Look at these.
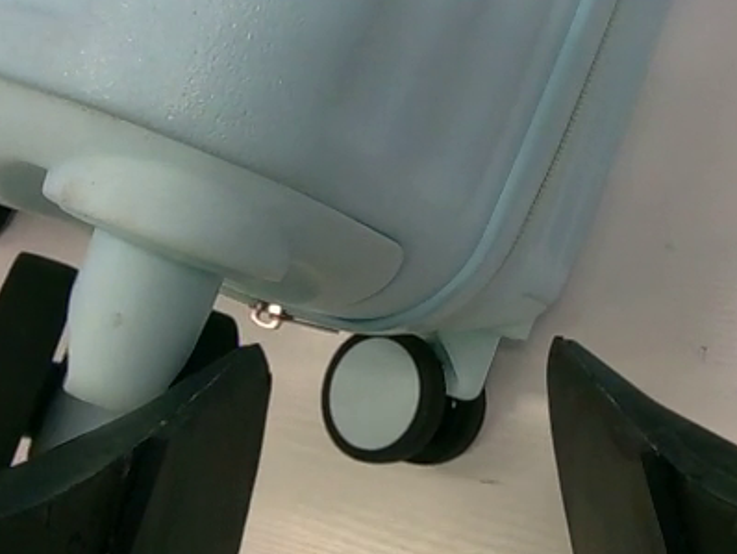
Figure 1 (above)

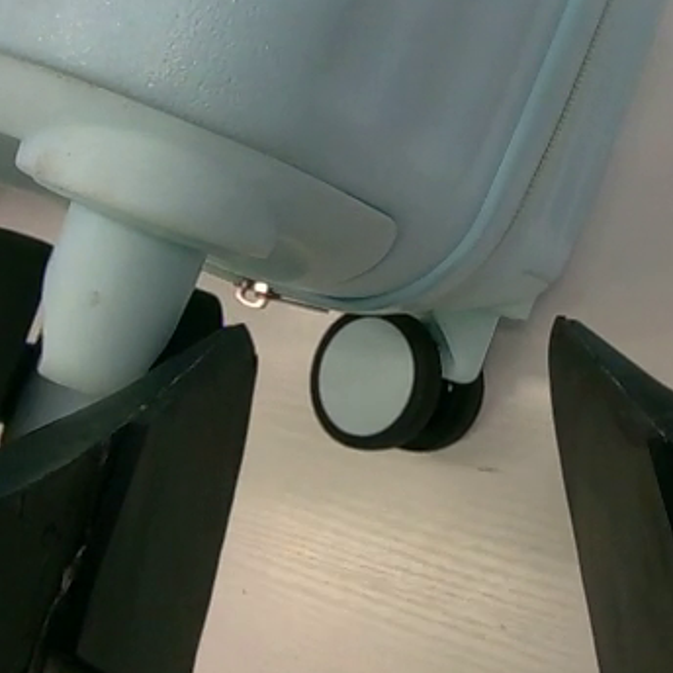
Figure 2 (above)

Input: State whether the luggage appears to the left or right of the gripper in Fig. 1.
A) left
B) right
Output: A
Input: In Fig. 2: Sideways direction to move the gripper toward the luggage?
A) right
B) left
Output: B
